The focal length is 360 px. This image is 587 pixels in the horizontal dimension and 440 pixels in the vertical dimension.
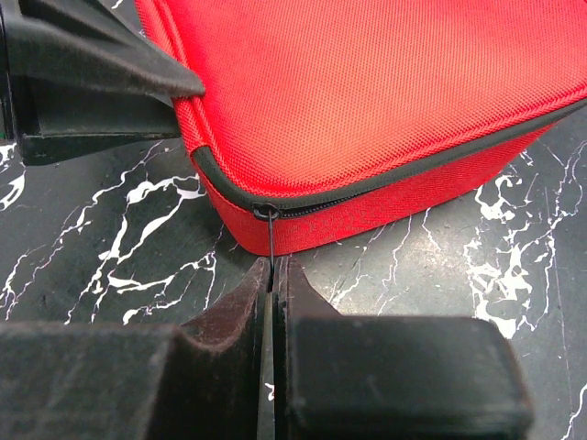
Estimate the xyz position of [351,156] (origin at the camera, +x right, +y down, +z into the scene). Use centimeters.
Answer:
(2.5, -3.0, 16.0)

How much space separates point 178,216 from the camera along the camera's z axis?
9.87 inches

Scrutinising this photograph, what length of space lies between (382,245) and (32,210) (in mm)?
244

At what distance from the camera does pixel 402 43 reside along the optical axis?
185mm

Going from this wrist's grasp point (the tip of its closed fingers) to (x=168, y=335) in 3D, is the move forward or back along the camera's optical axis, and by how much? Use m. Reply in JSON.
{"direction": "back", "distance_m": 0.114}

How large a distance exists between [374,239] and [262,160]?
121 millimetres

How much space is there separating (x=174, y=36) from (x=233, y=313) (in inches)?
6.48

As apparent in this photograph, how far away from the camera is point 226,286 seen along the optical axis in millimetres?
236

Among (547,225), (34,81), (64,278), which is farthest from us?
(547,225)

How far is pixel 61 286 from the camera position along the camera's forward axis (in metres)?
0.23

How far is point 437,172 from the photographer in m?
0.20

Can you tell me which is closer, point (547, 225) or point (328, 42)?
point (328, 42)

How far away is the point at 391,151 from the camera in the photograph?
16.1 centimetres

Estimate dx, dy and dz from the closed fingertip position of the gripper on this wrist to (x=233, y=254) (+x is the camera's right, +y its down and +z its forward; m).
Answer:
(-0.033, 0.004, 0.094)

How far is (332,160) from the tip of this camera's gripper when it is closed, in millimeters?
52

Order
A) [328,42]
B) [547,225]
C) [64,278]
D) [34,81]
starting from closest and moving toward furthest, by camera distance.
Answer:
1. [34,81]
2. [328,42]
3. [64,278]
4. [547,225]

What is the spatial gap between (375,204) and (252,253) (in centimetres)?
8.9

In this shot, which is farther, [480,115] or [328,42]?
[328,42]

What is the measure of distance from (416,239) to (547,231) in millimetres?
97

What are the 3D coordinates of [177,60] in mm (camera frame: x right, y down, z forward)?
(-58, -81, 178)

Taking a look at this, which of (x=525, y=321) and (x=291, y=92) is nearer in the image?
(x=291, y=92)

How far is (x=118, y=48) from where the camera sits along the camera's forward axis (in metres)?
0.15

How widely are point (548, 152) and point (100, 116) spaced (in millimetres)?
313

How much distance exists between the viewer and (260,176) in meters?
0.16

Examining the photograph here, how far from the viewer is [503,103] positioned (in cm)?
16.9

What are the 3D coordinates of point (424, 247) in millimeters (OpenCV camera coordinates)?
(90, 16, 250)

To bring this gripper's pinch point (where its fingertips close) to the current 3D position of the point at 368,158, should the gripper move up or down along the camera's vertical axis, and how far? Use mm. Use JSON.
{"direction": "up", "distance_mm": 46}
